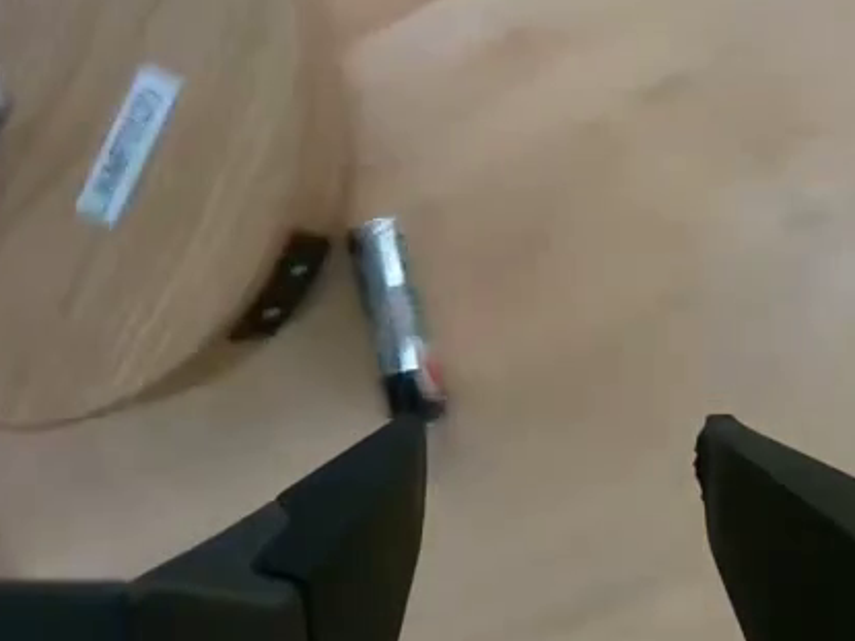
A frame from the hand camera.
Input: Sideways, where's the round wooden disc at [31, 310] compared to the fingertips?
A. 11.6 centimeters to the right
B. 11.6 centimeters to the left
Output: B
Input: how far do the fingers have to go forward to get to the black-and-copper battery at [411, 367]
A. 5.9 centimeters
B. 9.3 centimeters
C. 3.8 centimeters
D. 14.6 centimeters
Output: A
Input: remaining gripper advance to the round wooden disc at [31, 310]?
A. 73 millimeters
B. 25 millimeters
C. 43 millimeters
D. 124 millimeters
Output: C
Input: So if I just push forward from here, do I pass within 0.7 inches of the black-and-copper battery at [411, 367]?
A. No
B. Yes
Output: A
